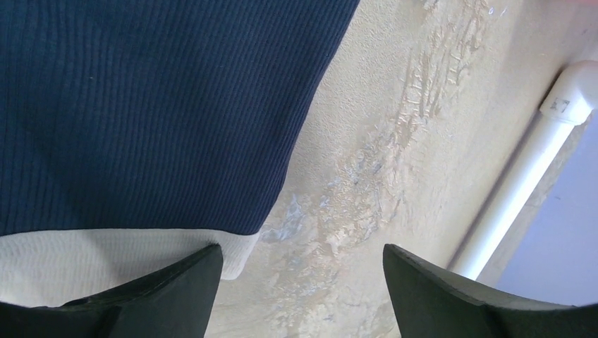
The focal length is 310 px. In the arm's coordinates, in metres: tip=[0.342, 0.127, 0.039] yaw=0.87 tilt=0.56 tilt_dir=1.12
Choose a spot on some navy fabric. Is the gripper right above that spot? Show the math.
Navy fabric: at (159, 88)
Where the gripper would land: (270, 212)
Offset right in the image ≈ -0.039 m
Offset up in the image ≈ 0.079 m
Image right, in the arm's axes = (cos(yaw), sin(yaw)) = (cos(0.87), sin(0.87)) = (0.645, 0.764)
Image up, in the arm's axes = (-sin(yaw), cos(yaw)) = (-0.764, 0.645)
Move = offset right × image right + offset up × image up = -0.039 × (0.645, 0.764) + 0.079 × (-0.764, 0.645) = (-0.086, 0.021) m
New position = tip + move = (0.342, 0.127) + (-0.086, 0.021) = (0.256, 0.148) m
Distance to move = √((-0.086)² + 0.021²) = 0.089 m
Lined up (within 0.02 m)? 0.089 ≥ 0.02, so no
